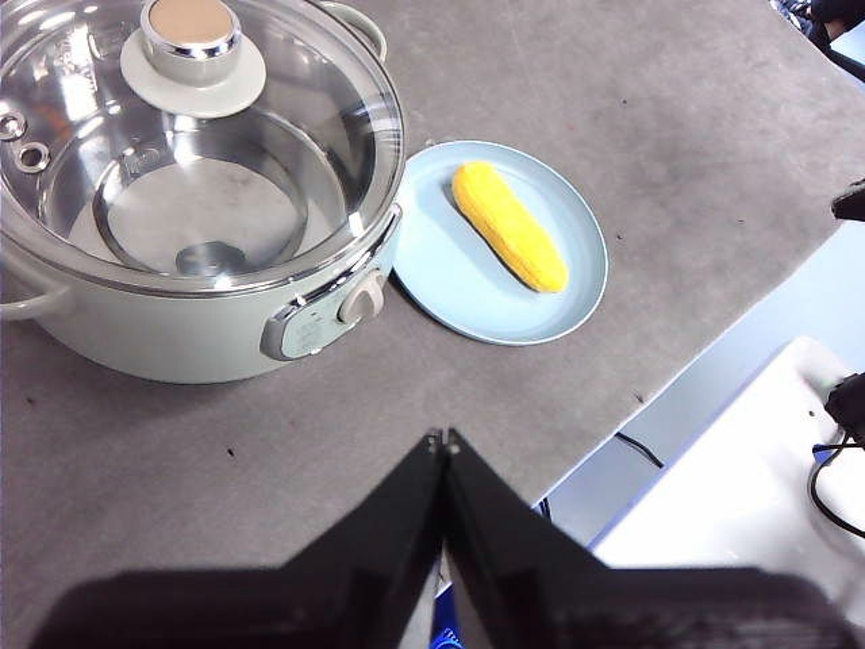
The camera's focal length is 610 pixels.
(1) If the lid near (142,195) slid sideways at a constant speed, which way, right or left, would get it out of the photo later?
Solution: right
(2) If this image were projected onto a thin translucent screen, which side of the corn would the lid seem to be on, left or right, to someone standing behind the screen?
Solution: right
